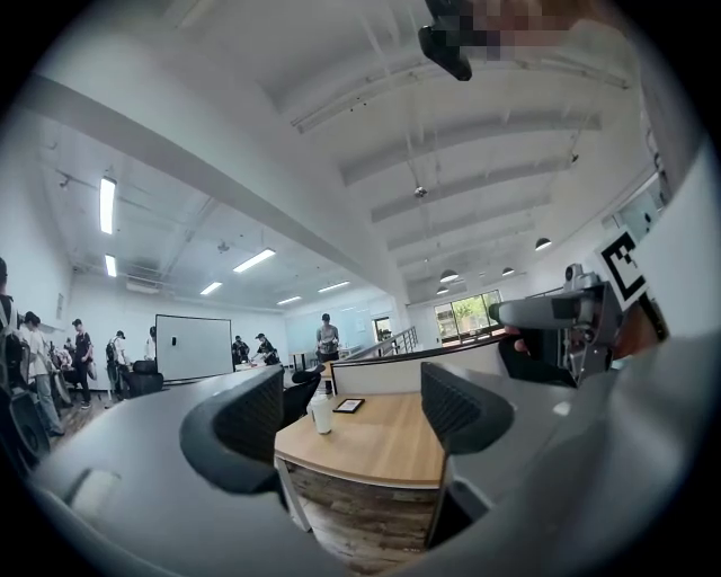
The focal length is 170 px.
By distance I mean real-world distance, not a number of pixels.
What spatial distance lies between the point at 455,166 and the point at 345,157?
2202mm

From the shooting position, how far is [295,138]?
1469 millimetres

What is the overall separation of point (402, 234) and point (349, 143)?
3260 millimetres

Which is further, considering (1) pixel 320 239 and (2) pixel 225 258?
(2) pixel 225 258

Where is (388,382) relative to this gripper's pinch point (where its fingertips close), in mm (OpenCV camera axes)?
(238, 690, 1089)

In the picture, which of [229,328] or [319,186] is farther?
[229,328]

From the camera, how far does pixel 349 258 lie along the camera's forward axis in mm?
2169

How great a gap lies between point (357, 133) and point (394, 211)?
6.686 feet

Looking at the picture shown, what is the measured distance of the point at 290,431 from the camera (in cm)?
74.8

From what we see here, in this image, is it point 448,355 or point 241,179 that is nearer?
point 241,179

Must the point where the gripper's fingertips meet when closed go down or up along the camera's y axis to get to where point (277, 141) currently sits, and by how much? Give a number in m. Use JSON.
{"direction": "up", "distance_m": 1.376}

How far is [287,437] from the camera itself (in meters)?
0.67

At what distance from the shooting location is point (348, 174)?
2534 mm

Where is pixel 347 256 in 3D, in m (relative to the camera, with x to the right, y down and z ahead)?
(-0.110, -0.381, 2.110)

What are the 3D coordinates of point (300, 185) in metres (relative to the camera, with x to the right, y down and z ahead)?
(-0.527, -0.955, 1.419)

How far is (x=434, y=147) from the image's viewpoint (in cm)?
206.3

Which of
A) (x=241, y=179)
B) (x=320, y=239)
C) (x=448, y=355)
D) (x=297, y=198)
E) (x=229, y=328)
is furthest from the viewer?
(x=229, y=328)

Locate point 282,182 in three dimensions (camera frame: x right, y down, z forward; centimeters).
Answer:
(-59.9, -84.8, 118.5)

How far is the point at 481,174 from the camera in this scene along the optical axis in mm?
2817

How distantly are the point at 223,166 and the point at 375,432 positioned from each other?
1635 mm

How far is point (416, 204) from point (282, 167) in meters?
3.17

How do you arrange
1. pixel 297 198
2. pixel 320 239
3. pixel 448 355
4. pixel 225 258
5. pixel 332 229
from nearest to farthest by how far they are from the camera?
pixel 448 355, pixel 297 198, pixel 320 239, pixel 332 229, pixel 225 258

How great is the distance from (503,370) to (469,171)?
3799 millimetres

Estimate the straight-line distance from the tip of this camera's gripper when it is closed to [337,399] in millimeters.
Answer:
1382

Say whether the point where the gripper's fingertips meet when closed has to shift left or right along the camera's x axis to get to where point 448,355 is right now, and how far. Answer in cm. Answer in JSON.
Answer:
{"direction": "right", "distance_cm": 64.8}

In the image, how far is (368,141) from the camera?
205.0 centimetres

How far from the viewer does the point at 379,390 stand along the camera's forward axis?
1213 mm
